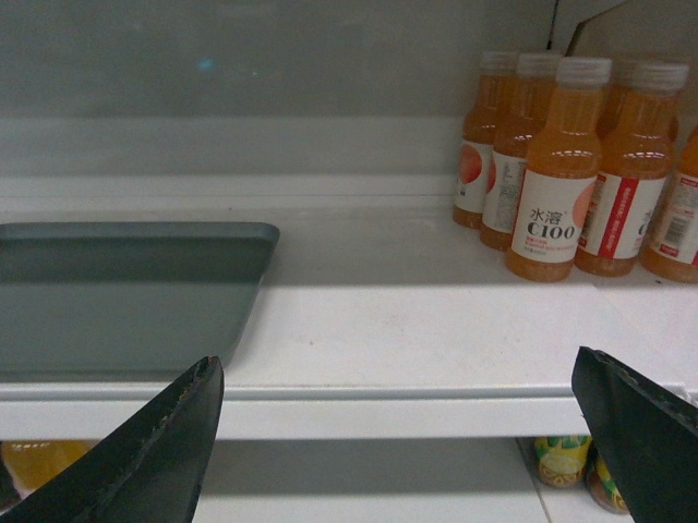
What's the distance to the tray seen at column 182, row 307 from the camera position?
37.8 cm

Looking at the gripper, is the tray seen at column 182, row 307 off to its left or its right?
Left

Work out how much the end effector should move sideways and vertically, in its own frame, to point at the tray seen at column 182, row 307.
Left by 16.5 cm, then down by 15.0 cm

